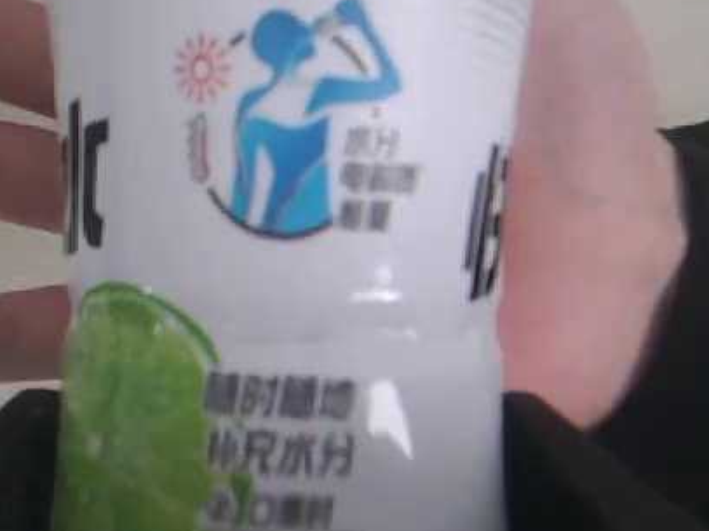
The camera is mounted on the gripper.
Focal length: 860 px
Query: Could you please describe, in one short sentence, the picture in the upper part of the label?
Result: It shows a blue figure of a person with a raised arm, beside a red sun and a thermometer.
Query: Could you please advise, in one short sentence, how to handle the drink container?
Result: Please grip it gently around its sides and keep it upright so that it isn't squeezed or spilled.
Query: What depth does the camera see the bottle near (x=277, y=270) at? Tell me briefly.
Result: Approximately 8.3 centimeters.
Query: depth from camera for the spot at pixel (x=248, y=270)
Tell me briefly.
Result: Looks like 8.3 centimeters.
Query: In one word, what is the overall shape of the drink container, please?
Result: Cylindrical
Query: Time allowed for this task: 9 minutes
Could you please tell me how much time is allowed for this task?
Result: 9 minutes
